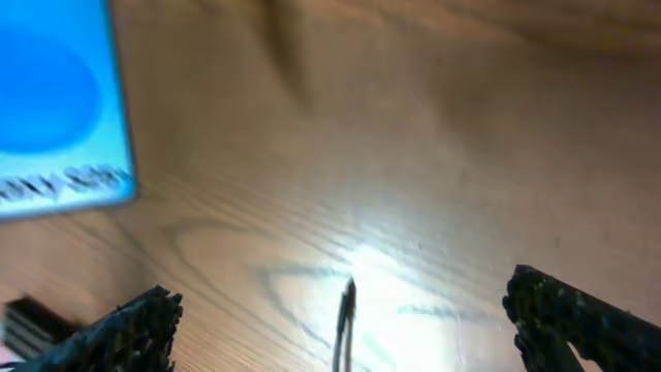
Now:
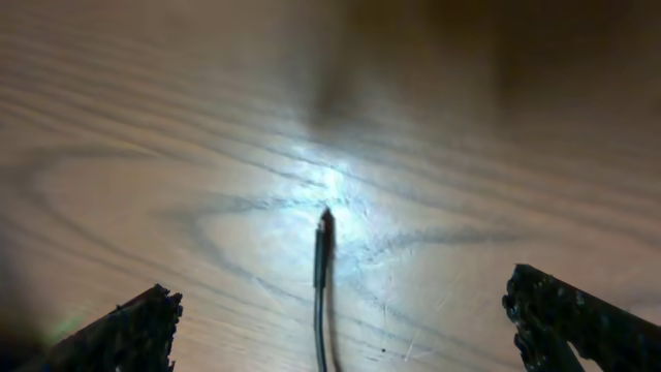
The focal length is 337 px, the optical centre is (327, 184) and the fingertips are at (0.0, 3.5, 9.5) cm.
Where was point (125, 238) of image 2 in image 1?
[221, 281]
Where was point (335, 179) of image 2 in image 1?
[360, 261]
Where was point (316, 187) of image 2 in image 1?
[347, 264]
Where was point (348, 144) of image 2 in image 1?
[370, 240]
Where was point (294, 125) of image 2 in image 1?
[340, 224]
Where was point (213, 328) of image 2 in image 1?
[264, 359]
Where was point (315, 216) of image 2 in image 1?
[343, 283]
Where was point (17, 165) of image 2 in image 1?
[171, 227]
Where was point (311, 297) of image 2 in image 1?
[335, 343]
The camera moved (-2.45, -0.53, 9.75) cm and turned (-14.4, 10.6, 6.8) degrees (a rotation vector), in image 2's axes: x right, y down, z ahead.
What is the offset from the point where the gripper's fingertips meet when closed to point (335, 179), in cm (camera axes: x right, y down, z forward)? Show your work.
Same point in image 1: (360, 261)
Lens distortion: small
With the camera's turn undone = (360, 261) rotated by (14.4, -10.6, -6.8) degrees = (301, 174)
Disparity in x = 301 − 335 = -34 px
Pixels from centre = 301 − 327 = -26 px
Depth = (focal length × move right − pixels from centre × move ahead) ÷ disparity = (337 × (-2.45) − (-26) × 9.75) ÷ (-34) = (-825.65 − (-253.5)) ÷ (-34) = -572.15 ÷ (-34) = 16.8 cm
Right of the camera = (x − centre x) × depth ÷ focal length = (335 − 327) × 16.8 ÷ 337 = 0.4 cm
Down from the camera = (y − centre y) × depth ÷ focal length = (179 − 184) × 16.8 ÷ 337 = -0.2 cm
From the fingertips = (right, down, depth) − fingertips = (0.4, -0.2, 16.8) − (0.0, 3.5, 9.5) = (0.4, -3.7, 7.3) cm
Is that point where the fingertips would close? no
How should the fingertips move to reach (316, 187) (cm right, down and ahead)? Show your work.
Same point in image 1: (347, 264)
Lens distortion: small
With the camera's turn undone = (347, 264) rotated by (14.4, -10.6, -6.8) degrees = (289, 179)
Disparity in x = 289 − 316 = -27 px
Pixels from centre = 289 − 327 = -38 px
Depth = (focal length × move right − pixels from centre × move ahead) ÷ disparity = (337 × (-2.45) − (-38) × 9.75) ÷ (-27) = (-825.65 − (-370.5)) ÷ (-27) = -455.15 ÷ (-27) = 16.9 cm
Right of the camera = (x − centre x) × depth ÷ focal length = (316 − 327) × 16.9 ÷ 337 = -0.6 cm
Down from the camera = (y − centre y) × depth ÷ focal length = (187 − 184) × 16.9 ÷ 337 = 0.2 cm
From the fingertips = (right, down, depth) − fingertips = (-0.6, 0.2, 16.9) − (0.0, 3.5, 9.5) = (-0.6, -3.3, 7.4) cm
Is that point where the fingertips would close? no
